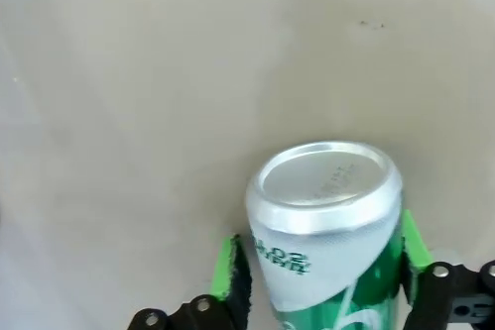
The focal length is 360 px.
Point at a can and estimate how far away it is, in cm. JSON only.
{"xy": [323, 201], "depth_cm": 10.6}
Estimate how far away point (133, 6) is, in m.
0.118
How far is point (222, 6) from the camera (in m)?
0.120
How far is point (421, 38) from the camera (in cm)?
12.5
